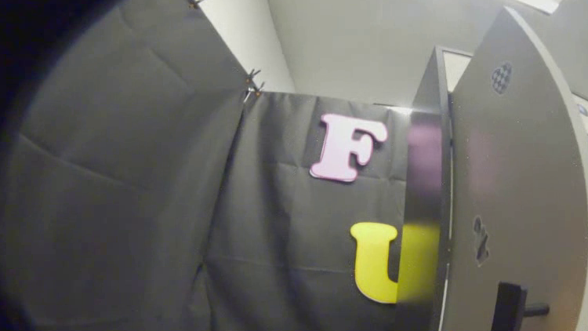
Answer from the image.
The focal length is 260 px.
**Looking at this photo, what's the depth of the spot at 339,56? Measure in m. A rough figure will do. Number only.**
2.29

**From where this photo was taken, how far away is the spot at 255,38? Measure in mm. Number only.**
1749

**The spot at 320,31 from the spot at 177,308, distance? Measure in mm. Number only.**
2388

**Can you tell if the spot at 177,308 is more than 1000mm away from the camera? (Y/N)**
N

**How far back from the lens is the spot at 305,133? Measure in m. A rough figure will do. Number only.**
1.04

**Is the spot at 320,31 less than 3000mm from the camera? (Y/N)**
Y

